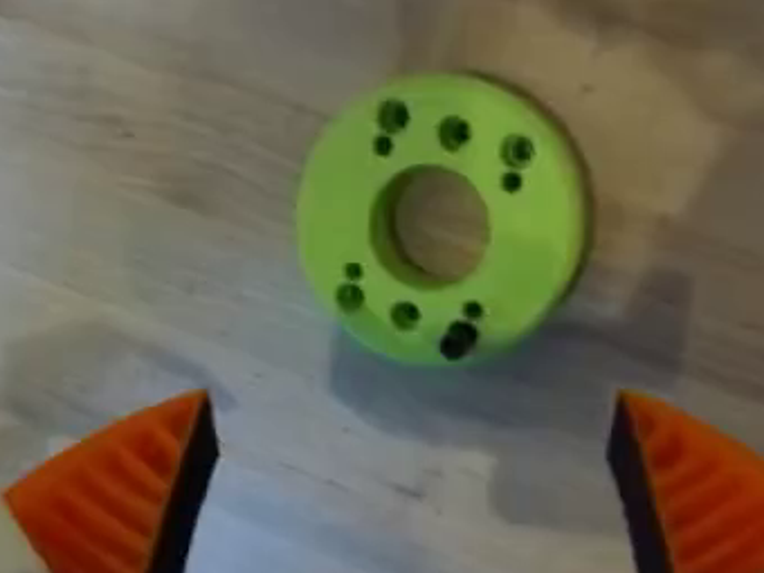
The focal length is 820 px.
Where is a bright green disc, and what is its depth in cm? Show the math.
Position in the image: (439, 120)
Edges: (297, 219), (585, 219)
Span in the image = 585 - 297 = 288 px
Physical span ≈ 8.8 cm
Depth = focal length * physical span / span in the image = 820 * 8.8 / 288 = 25.1 cm
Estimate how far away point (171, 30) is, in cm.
27.5
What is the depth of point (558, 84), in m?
0.241
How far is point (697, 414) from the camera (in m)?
0.256
